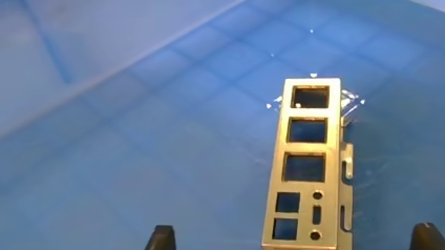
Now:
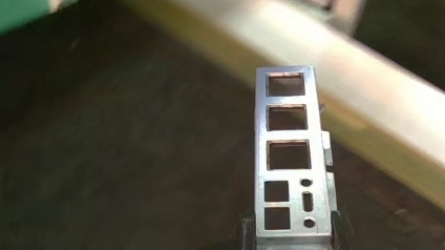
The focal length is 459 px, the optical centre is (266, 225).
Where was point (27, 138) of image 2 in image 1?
out of view
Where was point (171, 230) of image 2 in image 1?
out of view
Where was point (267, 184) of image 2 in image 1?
moved
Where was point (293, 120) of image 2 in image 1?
moved
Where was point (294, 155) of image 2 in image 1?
moved
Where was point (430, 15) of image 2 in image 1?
out of view
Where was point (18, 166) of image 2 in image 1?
out of view
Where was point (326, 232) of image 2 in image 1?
moved
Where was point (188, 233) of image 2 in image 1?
out of view
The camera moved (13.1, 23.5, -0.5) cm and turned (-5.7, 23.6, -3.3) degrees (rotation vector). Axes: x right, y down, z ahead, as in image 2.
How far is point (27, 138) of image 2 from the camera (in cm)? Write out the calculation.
Match in image 1: out of view, so can't triangulate
Estimated depth ≈ 32.9 cm
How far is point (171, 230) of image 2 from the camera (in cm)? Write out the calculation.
Match in image 1: out of view, so can't triangulate
Estimated depth ≈ 31.3 cm
